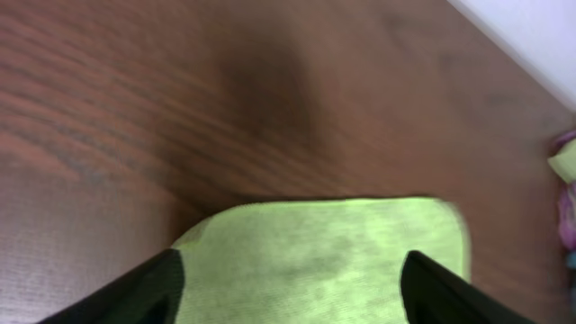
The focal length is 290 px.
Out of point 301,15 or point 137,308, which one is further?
point 301,15

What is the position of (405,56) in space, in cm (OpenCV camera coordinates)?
(13.0, -12.0, 32.8)

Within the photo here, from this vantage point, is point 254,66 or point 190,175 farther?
point 254,66

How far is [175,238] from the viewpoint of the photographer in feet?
0.637

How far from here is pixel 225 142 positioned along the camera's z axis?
8.61 inches

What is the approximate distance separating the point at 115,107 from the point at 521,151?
51.2 cm

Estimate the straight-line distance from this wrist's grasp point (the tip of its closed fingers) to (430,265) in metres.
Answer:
0.043

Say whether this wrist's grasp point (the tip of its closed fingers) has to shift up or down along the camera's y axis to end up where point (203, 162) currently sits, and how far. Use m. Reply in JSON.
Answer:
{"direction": "up", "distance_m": 0.034}

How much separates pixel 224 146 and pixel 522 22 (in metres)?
0.472

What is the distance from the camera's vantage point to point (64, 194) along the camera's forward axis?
169 millimetres

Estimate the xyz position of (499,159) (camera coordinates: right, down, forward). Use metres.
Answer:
(0.284, -0.004, 0.393)

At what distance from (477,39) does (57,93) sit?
0.485 m

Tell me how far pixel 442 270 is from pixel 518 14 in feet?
1.621

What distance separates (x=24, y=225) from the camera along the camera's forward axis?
0.160 m

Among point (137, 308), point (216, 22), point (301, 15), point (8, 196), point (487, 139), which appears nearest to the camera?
point (137, 308)

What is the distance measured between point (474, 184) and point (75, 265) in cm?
40.4

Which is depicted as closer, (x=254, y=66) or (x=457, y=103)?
(x=254, y=66)

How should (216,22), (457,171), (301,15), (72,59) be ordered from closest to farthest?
1. (72,59)
2. (216,22)
3. (301,15)
4. (457,171)

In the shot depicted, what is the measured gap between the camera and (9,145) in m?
0.161

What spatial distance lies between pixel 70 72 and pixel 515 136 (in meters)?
0.523

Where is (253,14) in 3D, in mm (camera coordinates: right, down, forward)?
(-31, -124, 244)

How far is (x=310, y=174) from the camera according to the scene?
249mm

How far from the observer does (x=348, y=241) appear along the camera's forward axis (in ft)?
0.850

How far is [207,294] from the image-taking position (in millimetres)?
199

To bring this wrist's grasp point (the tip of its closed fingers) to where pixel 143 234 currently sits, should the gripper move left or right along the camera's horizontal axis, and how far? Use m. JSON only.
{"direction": "left", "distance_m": 0.093}

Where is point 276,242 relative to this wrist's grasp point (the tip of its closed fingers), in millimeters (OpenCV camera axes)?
(-10, 28, 132)

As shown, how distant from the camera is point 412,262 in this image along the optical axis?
3.47 inches
